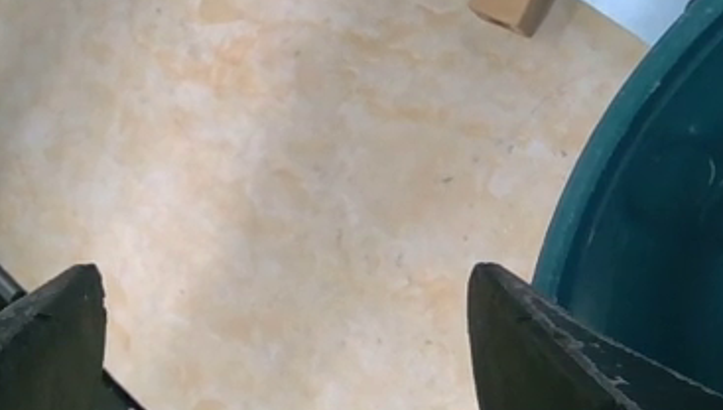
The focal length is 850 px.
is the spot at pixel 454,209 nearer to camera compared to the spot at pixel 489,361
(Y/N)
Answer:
N
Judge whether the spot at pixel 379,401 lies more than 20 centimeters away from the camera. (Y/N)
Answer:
Y
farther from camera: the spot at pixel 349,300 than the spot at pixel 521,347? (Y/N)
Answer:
Y
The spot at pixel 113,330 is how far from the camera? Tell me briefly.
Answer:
Approximately 55.8 centimeters.
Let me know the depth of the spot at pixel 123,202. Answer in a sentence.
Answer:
The spot at pixel 123,202 sits about 55.9 centimeters away.
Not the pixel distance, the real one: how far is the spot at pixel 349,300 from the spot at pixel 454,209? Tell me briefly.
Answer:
8.1 centimeters or so.
